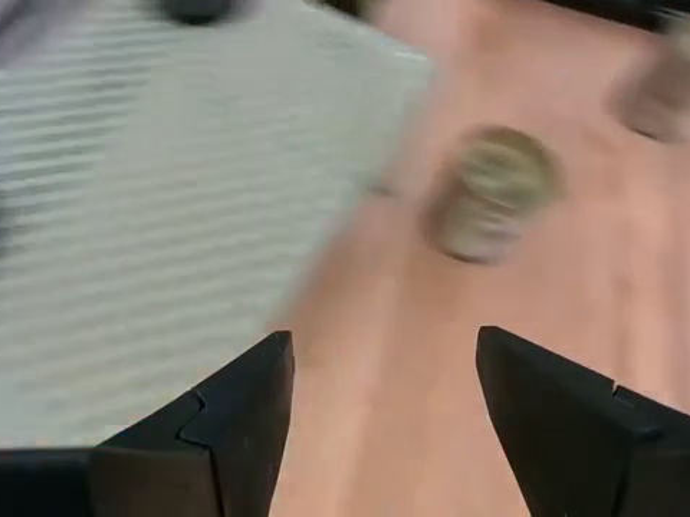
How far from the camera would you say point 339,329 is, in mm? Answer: roughly 362mm
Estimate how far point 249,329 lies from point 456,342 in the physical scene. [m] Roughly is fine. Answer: roughly 0.20m
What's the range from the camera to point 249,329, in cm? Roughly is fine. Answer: roughly 22cm
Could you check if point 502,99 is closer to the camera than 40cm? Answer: no
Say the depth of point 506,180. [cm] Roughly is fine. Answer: roughly 35cm
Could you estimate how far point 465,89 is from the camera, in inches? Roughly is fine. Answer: roughly 20in
